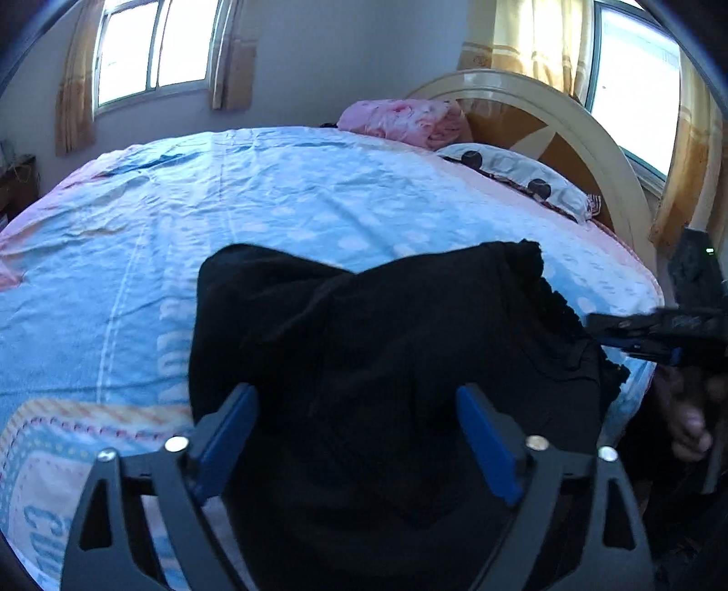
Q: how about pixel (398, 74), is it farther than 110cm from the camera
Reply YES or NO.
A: YES
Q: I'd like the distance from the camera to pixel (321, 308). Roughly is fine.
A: Looking through the camera, pixel (321, 308) is about 13cm away.
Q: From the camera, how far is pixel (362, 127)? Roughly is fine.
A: The distance from the camera to pixel (362, 127) is 111cm.
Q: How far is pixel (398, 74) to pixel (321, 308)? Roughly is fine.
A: Taking depth into account, pixel (398, 74) and pixel (321, 308) are 216cm apart.
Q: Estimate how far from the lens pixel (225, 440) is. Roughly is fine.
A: In camera coordinates, pixel (225, 440) has a depth of 8cm.
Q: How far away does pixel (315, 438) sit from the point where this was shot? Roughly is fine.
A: The distance between the lens and pixel (315, 438) is 11cm.
